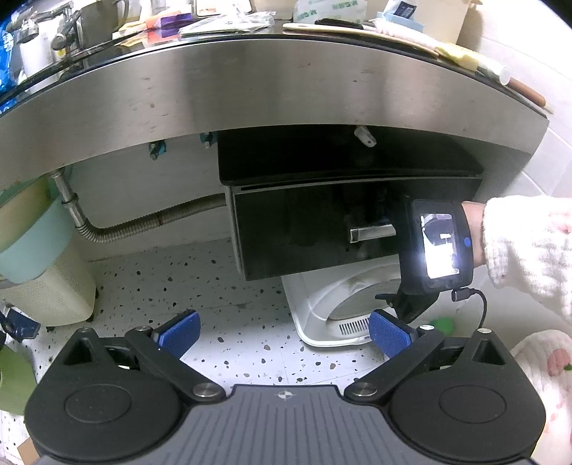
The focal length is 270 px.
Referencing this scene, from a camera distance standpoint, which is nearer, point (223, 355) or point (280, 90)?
point (280, 90)

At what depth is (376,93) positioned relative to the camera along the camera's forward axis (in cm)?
18.5

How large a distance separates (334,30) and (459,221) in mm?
201

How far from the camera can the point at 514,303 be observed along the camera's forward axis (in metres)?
0.347

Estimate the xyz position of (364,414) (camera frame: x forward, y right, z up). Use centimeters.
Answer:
(5.3, 1.7, -3.8)

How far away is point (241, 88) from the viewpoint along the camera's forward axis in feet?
0.529

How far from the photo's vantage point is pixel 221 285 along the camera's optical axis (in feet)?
2.904

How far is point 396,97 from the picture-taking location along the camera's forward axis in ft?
0.624

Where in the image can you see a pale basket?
(47, 286)

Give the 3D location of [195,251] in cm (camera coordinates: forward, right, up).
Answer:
(96.8, -35.5, -0.8)

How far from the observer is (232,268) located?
93.1 centimetres

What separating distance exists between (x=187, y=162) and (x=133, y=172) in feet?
0.546

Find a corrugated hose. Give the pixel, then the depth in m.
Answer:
(142, 225), 0.576 m

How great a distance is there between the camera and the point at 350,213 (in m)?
0.373

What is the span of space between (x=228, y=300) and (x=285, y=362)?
10.68 inches

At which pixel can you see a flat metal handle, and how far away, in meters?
[371, 233], 0.389 meters

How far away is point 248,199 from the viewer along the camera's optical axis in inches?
12.82

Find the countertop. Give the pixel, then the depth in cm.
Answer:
(238, 77), 15.4 cm

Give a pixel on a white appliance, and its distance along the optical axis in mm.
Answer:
(340,307), 600 mm

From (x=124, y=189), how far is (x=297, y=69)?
28.76 inches

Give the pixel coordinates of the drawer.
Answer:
[304,233]

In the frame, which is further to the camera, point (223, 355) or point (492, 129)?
point (223, 355)
